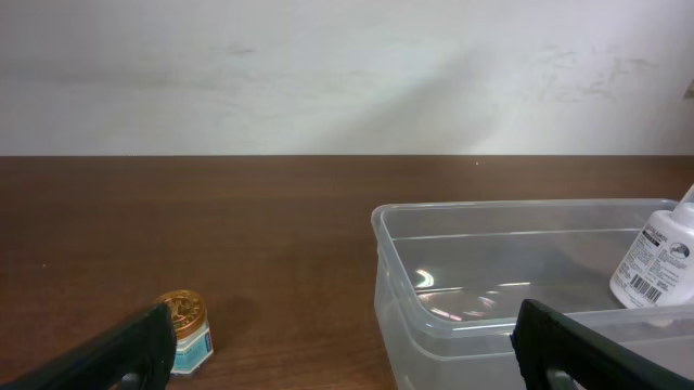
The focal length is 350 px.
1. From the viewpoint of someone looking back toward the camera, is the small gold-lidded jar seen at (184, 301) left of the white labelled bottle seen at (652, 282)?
no
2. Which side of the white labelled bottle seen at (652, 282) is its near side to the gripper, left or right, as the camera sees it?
left
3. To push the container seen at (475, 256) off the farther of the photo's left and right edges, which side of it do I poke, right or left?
right
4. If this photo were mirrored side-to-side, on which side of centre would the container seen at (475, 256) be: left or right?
left
